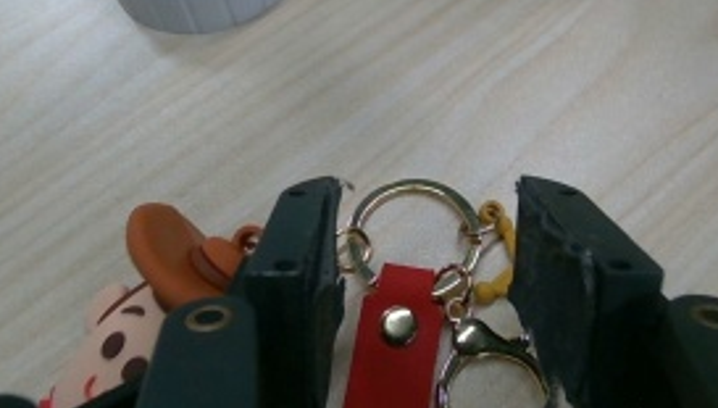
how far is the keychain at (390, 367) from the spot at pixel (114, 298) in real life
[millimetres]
59

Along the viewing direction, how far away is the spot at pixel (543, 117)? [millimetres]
139

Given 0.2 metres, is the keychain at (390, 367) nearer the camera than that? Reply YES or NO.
YES

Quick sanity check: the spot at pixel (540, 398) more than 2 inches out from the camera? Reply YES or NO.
YES

